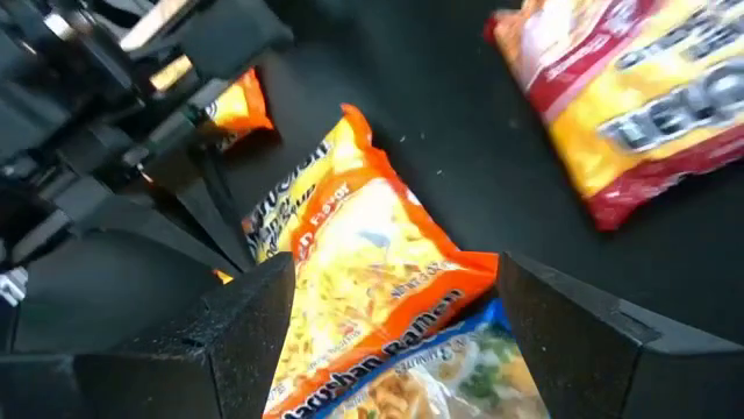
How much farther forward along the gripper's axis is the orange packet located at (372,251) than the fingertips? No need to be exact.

4 centimeters

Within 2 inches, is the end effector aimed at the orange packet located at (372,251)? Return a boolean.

true

